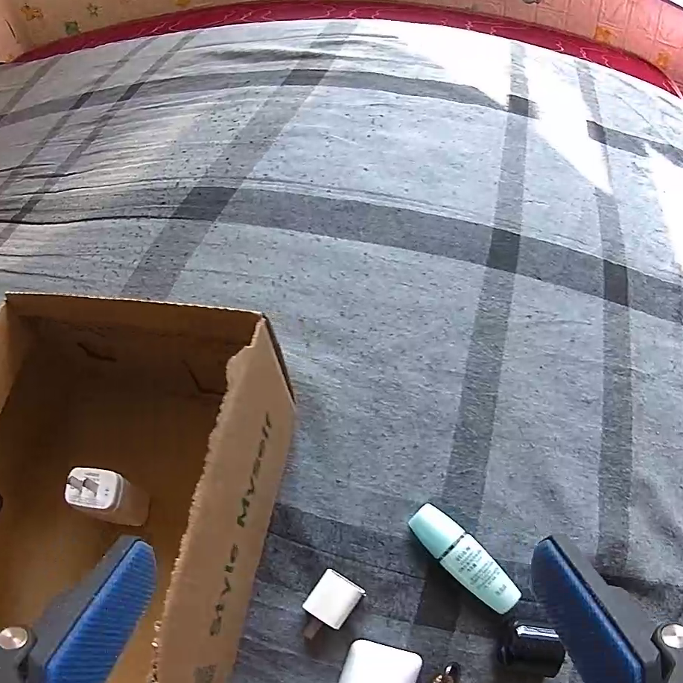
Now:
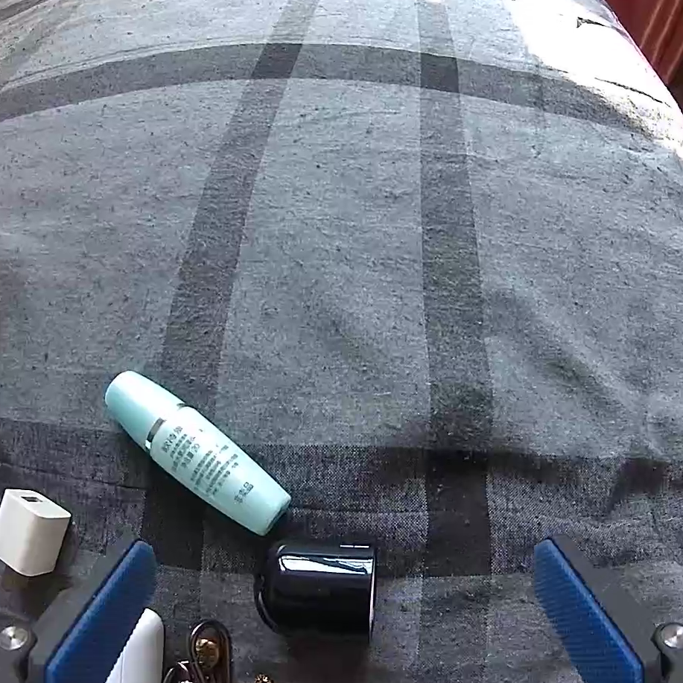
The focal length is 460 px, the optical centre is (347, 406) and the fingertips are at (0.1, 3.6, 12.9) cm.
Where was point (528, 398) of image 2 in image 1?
[646, 546]
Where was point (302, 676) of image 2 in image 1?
out of view
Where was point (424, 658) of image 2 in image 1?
out of view
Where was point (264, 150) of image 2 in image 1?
[504, 344]
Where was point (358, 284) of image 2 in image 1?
[565, 465]
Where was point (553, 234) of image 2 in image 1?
[675, 436]
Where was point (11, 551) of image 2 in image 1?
[329, 614]
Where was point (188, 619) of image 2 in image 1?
[437, 661]
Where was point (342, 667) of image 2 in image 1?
out of view
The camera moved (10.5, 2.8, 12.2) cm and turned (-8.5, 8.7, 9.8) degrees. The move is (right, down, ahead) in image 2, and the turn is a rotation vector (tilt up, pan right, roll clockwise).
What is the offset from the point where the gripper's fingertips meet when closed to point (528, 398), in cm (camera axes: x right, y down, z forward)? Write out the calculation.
Same point in image 1: (646, 546)
Lens distortion: too large to triangulate
Depth ≈ 18.9 cm
Right of the camera ≈ 7.9 cm
Down from the camera ≈ -0.4 cm
Offset = (right, down, depth) − fingertips = (7.9, -0.4, 18.9) − (0.1, 3.6, 12.9) = (7.8, -4.0, 6.0) cm
Is that point where the fingertips would close? no
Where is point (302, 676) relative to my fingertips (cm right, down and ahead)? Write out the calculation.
Same point in image 1: out of view, so can't triangulate
Depth ≈ 15.7 cm
Right of the camera ≈ -1.8 cm
Down from the camera ≈ 10.6 cm
Offset = (right, down, depth) − fingertips = (-1.8, 10.6, 15.7) − (0.1, 3.6, 12.9) = (-1.9, 7.0, 2.8) cm
Is that point where the fingertips would close? no
